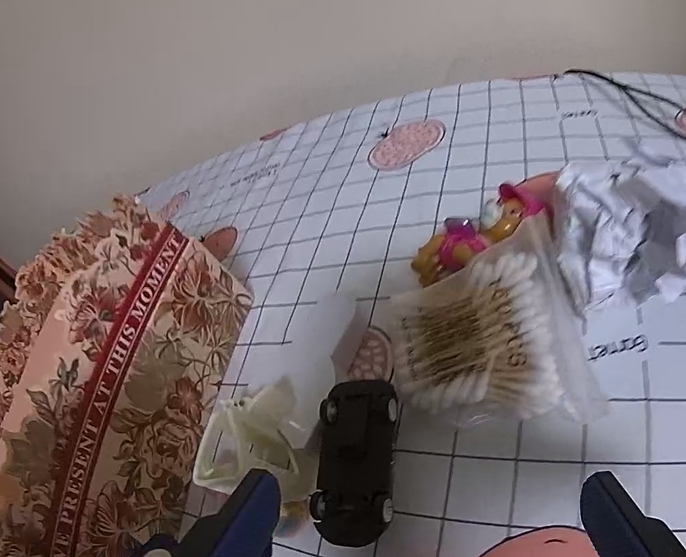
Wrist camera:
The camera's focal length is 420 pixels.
depth reading for pixel (x=76, y=329) - 18.3 cm.
farther from viewpoint pixel (x=587, y=23) vs pixel (x=515, y=471) - Pixel (x=587, y=23).
depth order pixel (x=94, y=460) vs pixel (x=267, y=375) - farther - Pixel (x=267, y=375).
